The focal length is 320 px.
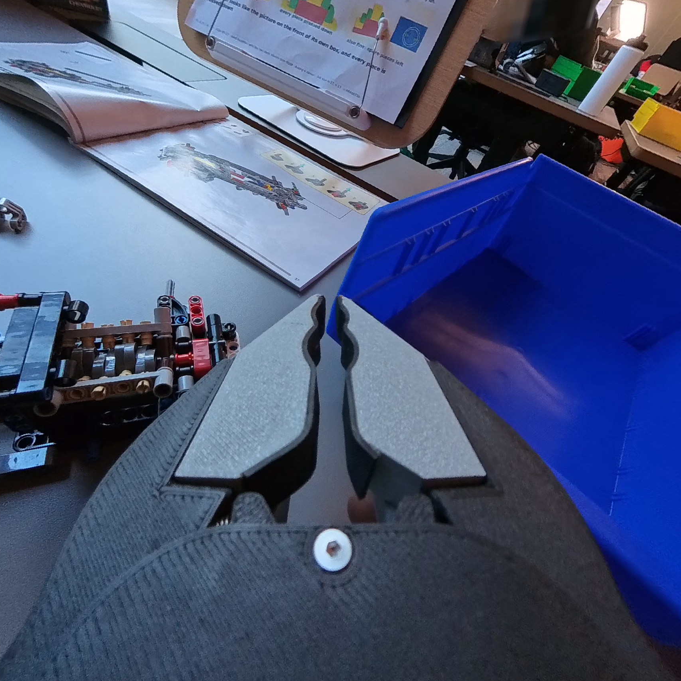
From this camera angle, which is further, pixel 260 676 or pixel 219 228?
pixel 219 228

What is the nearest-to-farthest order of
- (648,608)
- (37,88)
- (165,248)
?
(648,608), (165,248), (37,88)

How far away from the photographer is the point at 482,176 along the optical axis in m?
0.227

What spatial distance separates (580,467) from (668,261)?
8.50 inches

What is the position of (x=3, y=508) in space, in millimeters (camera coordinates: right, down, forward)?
(-135, 67, 127)

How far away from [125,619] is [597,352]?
377mm

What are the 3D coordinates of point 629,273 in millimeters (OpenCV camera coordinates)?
(274, -65, 311)

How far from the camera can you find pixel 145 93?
1.166ft

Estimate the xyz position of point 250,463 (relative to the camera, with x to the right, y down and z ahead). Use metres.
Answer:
(-0.019, 0.025, 0.067)

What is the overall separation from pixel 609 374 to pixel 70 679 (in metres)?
0.369

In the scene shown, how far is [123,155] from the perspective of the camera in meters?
0.291

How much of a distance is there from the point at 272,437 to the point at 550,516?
56 millimetres

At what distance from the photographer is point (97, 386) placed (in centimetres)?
13.3

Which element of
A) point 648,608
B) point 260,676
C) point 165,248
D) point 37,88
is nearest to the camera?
point 260,676

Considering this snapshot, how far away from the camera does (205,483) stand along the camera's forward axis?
6.4 cm

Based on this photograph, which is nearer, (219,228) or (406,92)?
(219,228)

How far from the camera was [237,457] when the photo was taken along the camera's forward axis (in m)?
0.068

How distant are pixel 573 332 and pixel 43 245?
1.457ft

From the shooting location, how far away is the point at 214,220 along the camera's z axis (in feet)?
0.883

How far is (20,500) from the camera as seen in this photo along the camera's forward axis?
13.0cm

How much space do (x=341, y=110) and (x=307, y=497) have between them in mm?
375

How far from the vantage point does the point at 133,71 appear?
409mm
